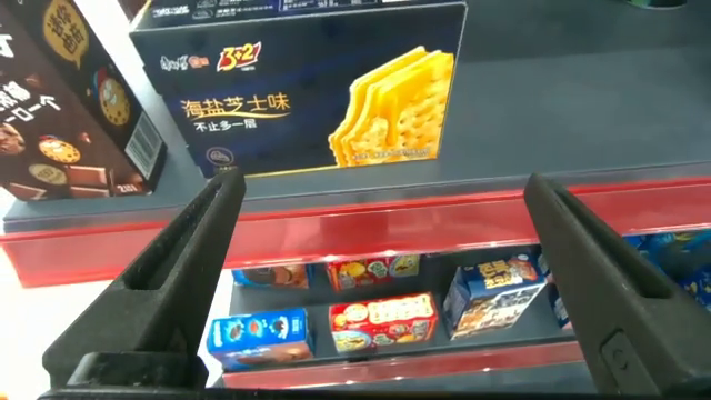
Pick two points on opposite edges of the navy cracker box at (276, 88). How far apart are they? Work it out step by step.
True size ≈ 15.0 cm
Edge pixels: (157, 88), (449, 88)
Size in pixels = 449 - 157 = 292 px
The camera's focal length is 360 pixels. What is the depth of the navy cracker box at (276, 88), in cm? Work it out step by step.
Depth = focal length · true size / size in pixels = 360 · 15.0 / 292 = 18.5 cm
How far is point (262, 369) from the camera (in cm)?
50.5
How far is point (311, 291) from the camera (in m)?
0.579
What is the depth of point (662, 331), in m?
0.070
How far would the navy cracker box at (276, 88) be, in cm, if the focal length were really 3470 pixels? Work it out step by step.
Depth = focal length · true size / size in pixels = 3470 · 15.0 / 292 = 178.3 cm
